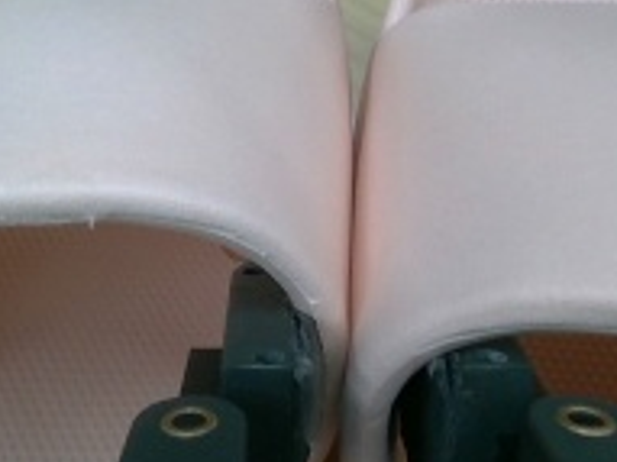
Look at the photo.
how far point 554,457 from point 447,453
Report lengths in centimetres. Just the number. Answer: 1.4
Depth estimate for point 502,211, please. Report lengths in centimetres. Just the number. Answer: 8.6
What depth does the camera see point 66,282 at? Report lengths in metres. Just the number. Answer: 0.164
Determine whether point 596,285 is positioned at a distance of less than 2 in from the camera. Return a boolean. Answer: False
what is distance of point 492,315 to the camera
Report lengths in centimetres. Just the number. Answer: 7.7
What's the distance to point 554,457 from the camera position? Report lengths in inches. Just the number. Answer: 2.5
